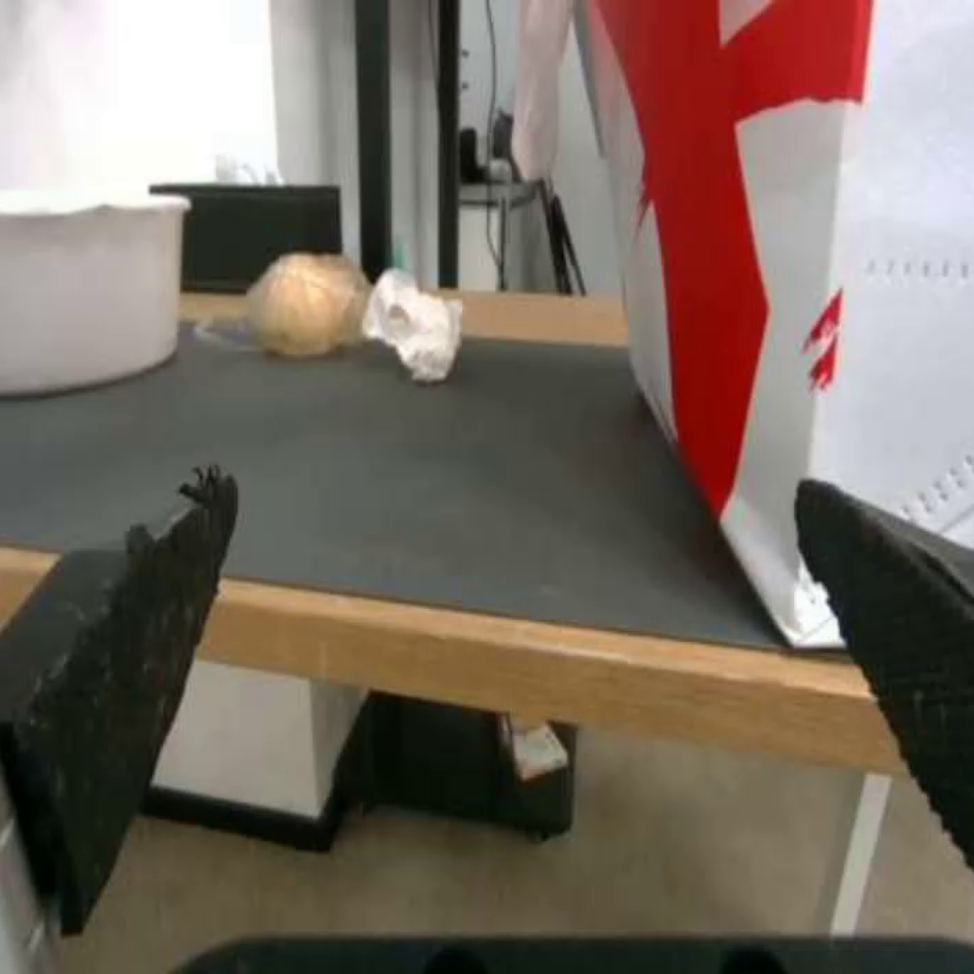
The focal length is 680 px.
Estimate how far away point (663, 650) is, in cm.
22.9
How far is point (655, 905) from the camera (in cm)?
112.9
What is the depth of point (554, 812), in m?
1.244
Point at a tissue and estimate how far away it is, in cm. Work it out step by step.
Pixel: (415, 323)
Edge pixels: (368, 302), (457, 353)
Apparent size = sqrt((457 - 368)**2 + (353 - 302)**2) = 103 px
Physical size ~ 7.5 cm
Depth = focal length * physical size / apparent size = 680 * 7.5 / 103 = 49.5 cm
